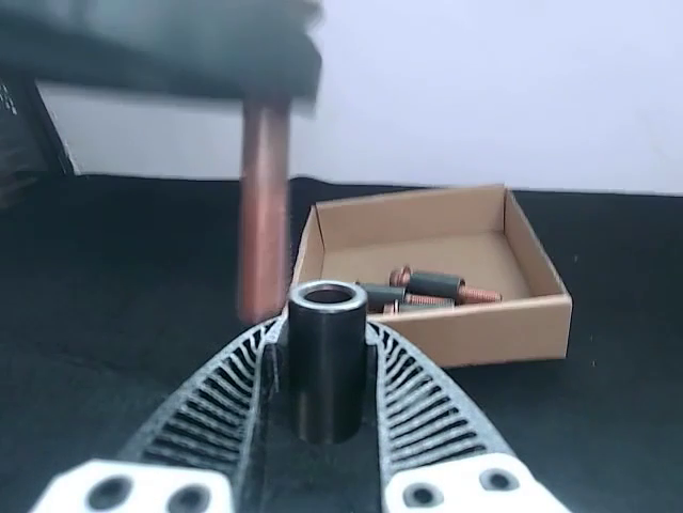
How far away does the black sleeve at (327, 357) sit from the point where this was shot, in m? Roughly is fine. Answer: 0.11 m.
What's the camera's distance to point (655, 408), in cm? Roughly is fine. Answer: 24 cm.
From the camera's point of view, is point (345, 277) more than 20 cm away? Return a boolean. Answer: True
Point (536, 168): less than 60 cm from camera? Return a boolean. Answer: True
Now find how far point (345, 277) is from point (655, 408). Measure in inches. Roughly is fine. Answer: 8 in.
